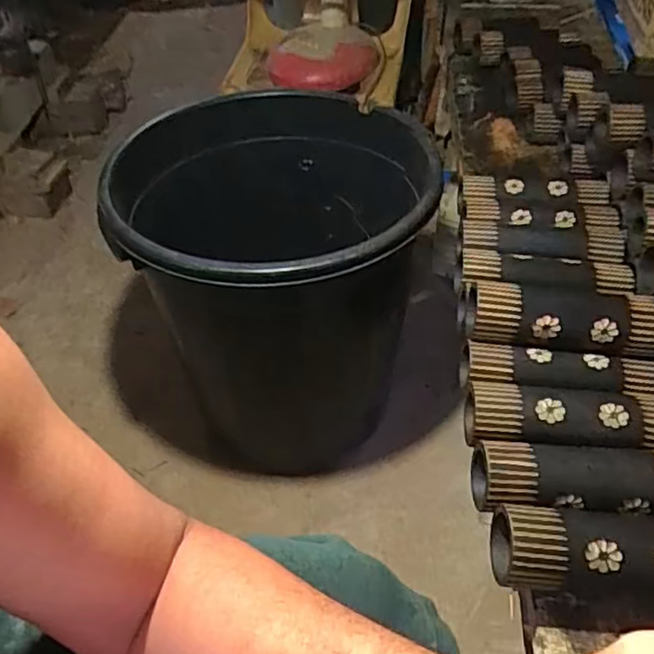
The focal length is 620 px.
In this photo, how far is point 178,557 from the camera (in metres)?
0.349

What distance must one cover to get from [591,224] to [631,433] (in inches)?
11.68

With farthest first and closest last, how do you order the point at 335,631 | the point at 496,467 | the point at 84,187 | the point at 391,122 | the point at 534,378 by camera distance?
the point at 84,187
the point at 391,122
the point at 534,378
the point at 496,467
the point at 335,631

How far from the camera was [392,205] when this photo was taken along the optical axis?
107.0cm

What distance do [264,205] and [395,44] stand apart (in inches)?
22.70

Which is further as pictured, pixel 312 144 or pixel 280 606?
pixel 312 144

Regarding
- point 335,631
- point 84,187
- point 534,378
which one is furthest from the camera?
point 84,187

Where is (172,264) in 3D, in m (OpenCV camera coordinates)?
(-0.180, -0.073, 0.726)

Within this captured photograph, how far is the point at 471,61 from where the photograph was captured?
1.092 meters

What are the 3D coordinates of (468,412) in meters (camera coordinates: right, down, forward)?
(0.126, 0.076, 0.553)

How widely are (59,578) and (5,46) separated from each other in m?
1.693

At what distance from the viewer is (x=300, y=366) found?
3.408 ft

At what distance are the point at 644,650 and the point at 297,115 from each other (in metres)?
0.978

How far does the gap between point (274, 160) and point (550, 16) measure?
62.5 cm

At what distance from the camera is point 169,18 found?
7.756 feet

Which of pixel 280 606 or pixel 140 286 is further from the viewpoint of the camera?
pixel 140 286

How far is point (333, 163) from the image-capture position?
1081 mm

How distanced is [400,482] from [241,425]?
30.7cm

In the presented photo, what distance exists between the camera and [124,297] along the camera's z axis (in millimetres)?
1462

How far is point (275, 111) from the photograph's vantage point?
104.0 centimetres

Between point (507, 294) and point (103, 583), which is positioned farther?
point (507, 294)

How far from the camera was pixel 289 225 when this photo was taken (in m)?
1.162

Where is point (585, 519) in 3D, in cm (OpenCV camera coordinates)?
(19.4, 14.4, 46.7)
